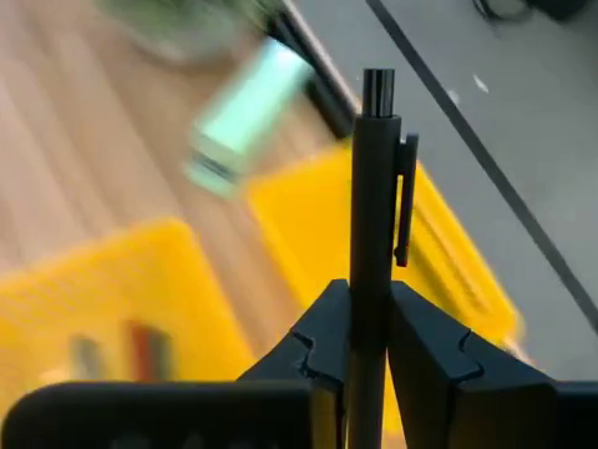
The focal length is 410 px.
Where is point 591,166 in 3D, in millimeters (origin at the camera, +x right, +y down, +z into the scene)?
(1216, -242, 1579)

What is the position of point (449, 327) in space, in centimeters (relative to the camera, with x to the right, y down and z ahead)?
(2.9, 2.0, 7.5)

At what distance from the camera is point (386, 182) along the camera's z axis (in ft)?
0.288

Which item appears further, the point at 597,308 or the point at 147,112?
the point at 597,308

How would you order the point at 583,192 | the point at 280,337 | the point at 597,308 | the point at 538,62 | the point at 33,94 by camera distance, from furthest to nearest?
the point at 538,62 > the point at 583,192 > the point at 597,308 > the point at 33,94 > the point at 280,337

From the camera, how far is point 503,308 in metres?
0.244

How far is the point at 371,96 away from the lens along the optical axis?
85 mm

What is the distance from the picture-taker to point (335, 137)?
1.066 ft

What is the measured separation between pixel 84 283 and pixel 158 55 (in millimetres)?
173

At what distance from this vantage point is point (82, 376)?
0.753 ft

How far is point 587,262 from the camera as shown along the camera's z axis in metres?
1.397

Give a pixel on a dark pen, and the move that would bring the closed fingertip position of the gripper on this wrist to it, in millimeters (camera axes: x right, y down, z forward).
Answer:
(373,198), offset (-4, -25, -19)

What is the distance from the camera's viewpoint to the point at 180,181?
284 mm

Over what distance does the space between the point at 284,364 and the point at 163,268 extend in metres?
0.184

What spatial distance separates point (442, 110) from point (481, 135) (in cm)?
17.6

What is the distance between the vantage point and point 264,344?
0.257 metres

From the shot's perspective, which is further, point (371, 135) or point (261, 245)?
point (261, 245)

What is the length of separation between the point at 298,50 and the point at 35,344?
0.874 feet
